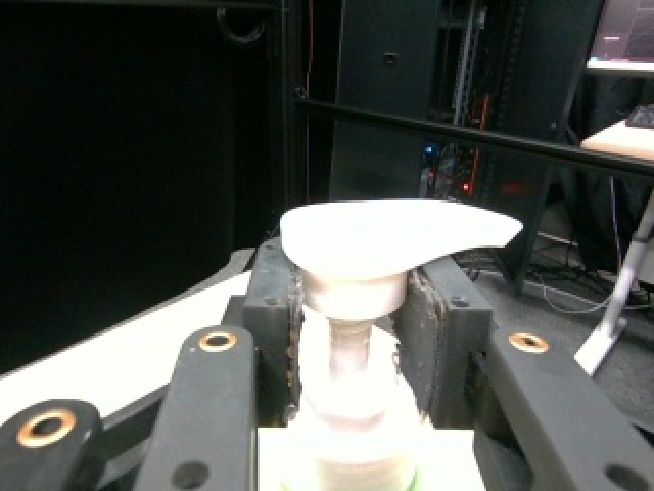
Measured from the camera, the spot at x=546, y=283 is 190cm away.
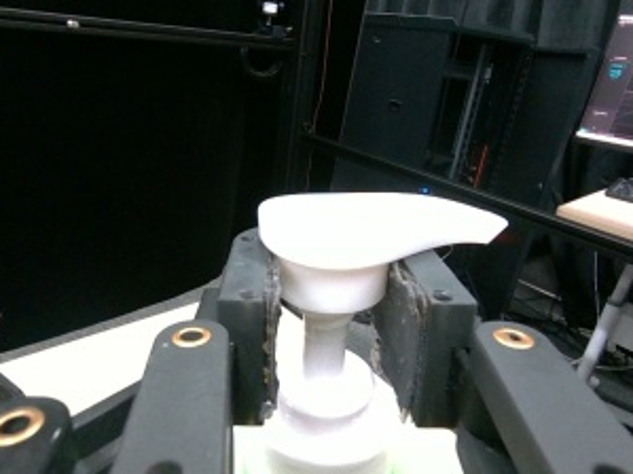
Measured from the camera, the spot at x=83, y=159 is 123cm away.
